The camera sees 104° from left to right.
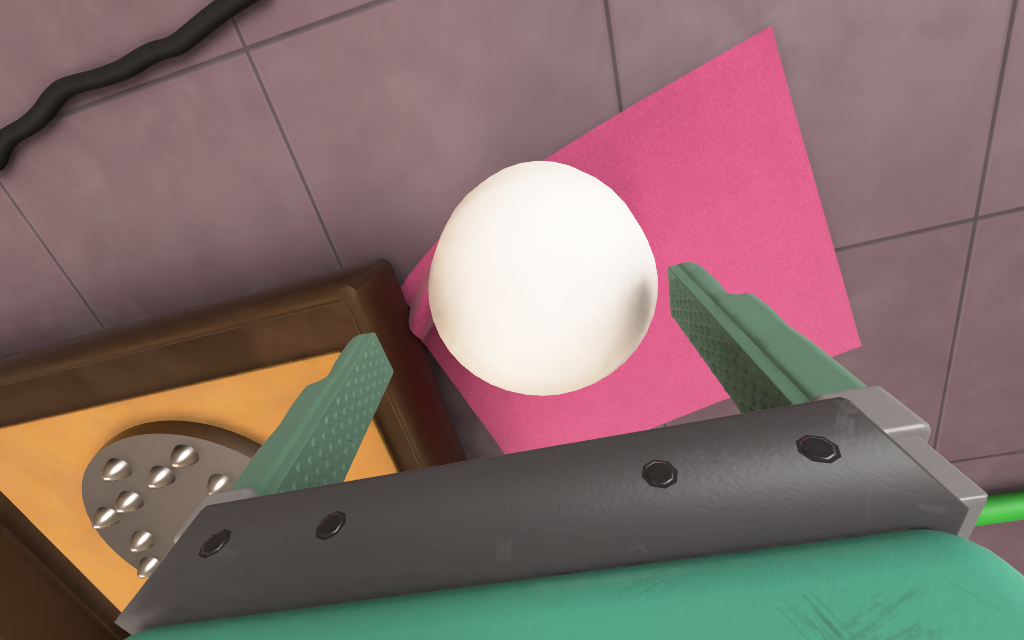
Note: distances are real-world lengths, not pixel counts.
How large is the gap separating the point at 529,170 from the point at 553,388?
0.091 meters

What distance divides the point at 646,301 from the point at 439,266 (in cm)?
8.2

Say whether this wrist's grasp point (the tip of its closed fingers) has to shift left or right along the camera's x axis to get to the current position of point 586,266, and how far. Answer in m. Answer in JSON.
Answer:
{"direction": "right", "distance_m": 0.023}

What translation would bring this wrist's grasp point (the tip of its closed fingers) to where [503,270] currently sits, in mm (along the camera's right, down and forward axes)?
(-6, -19, -12)

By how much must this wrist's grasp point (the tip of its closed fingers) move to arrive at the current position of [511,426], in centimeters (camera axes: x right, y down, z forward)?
(-0.4, 9.4, 20.2)

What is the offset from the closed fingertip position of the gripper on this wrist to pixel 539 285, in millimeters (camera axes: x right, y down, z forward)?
(7, -13, -11)

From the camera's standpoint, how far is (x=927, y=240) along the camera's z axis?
0.277m

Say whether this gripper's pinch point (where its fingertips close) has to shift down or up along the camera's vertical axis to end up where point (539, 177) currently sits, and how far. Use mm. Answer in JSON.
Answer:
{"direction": "up", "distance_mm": 55}

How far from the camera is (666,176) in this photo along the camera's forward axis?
0.268 meters

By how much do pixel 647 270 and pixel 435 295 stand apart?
8.4cm

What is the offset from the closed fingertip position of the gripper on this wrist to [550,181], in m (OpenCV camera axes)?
(0.011, -0.053, -0.004)

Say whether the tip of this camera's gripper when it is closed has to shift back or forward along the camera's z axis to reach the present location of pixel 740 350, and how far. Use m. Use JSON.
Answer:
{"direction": "back", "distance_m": 0.058}

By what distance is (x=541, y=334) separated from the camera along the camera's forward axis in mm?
148

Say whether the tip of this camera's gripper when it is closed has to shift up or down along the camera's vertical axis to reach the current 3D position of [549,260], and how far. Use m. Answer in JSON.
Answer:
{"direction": "up", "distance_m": 0.022}

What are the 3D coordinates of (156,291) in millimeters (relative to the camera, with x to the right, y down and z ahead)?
(-285, -23, 319)

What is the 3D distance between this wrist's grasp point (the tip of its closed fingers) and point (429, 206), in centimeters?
16.6

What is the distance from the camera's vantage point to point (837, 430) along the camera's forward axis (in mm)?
55

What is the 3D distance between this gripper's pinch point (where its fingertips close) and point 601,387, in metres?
0.203

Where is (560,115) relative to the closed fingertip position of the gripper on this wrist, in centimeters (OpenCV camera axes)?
(2.8, -13.3, 10.4)

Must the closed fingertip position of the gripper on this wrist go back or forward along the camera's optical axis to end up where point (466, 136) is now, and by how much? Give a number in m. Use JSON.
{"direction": "forward", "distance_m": 0.112}
